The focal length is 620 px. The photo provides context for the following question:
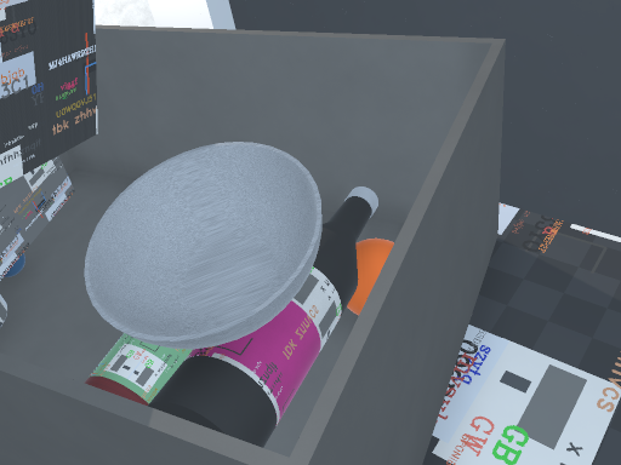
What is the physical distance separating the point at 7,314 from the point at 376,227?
0.416 meters

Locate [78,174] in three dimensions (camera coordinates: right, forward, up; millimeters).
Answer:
(-328, 872, 81)

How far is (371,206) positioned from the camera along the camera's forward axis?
0.587m

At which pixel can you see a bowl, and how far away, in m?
[205,246], 0.468 m

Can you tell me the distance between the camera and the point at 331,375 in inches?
11.39

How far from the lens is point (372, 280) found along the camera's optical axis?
21.25 inches

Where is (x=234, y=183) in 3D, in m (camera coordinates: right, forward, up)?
(-0.057, 0.467, 0.037)

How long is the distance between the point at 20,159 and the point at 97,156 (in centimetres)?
26.9

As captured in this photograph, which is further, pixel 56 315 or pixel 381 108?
pixel 56 315

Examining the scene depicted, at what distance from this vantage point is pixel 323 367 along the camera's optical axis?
0.559 metres

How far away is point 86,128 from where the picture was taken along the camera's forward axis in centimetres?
64.9

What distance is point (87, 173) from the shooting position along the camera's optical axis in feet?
2.855

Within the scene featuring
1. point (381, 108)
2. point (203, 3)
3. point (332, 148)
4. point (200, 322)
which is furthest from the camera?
point (203, 3)

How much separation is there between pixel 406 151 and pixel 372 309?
0.331 meters

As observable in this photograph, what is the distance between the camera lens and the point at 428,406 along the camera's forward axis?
0.467 meters

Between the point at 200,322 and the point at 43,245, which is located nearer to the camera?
the point at 200,322

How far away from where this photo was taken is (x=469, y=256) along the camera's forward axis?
1.710 feet

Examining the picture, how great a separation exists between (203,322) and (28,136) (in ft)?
0.940
